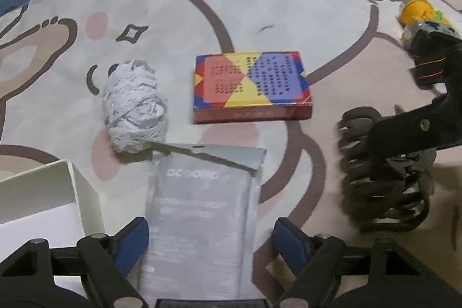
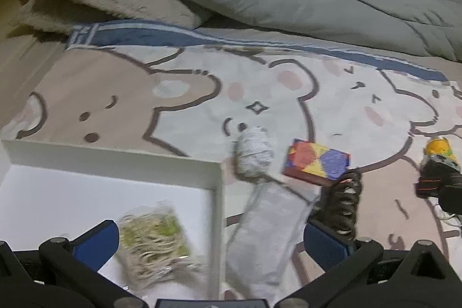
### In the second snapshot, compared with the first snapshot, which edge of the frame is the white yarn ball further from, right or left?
left

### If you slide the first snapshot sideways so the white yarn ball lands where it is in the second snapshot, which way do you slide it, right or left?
right

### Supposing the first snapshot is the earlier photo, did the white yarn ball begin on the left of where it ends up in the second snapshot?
yes

